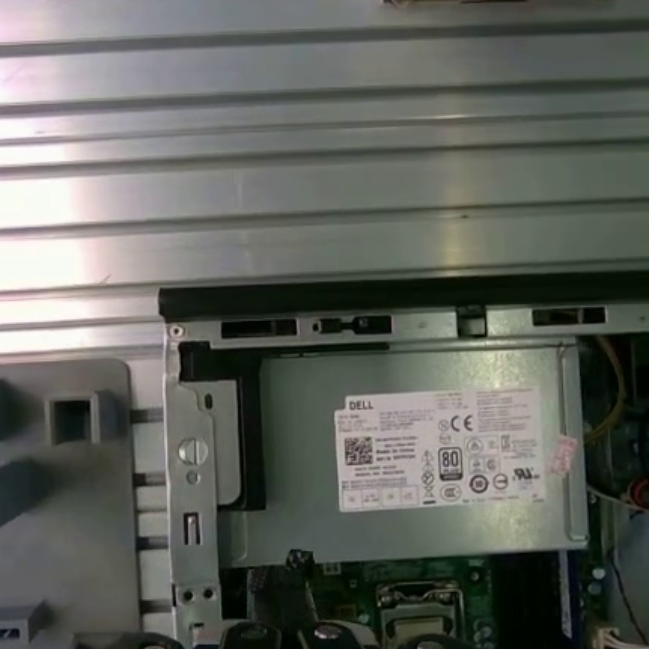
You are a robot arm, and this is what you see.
- What would you say the width of the white sticker @ (461, 446) is?
[1] 70 mm
[2] 42 mm
- [2] 42 mm
- I want to know how far the white sticker @ (461, 446) is from the camera.
[1] 574 mm
[2] 355 mm
[3] 136 mm
[4] 219 mm
- [4] 219 mm
- Need the white sticker @ (461, 446)'s length.
[1] 332 mm
[2] 160 mm
[3] 77 mm
[4] 37 mm
- [3] 77 mm
